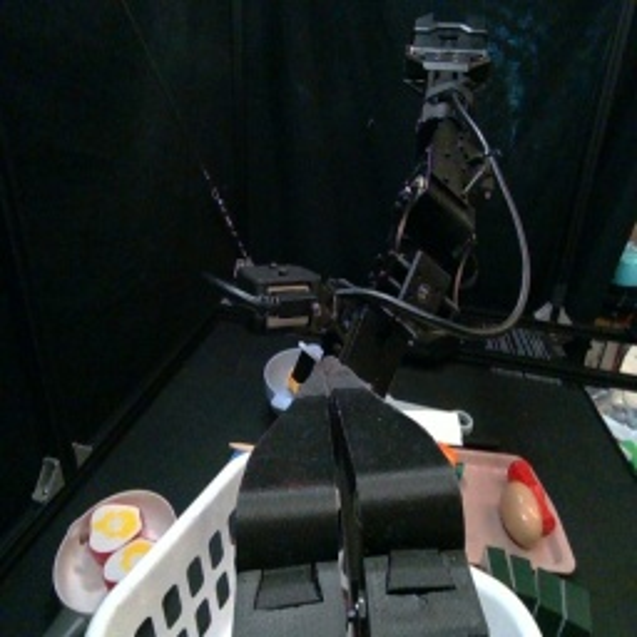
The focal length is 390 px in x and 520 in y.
real distance pixel (359, 23) to pixel (376, 83)	8.7 centimeters
straight-line distance pixel (376, 63) to pixel (307, 153)	18.9 centimeters
pixel (376, 63) observed depth	75.8 centimeters
distance from camera to pixel (307, 153)	82.1 centimeters
depth to pixel (376, 83)	76.7 centimeters
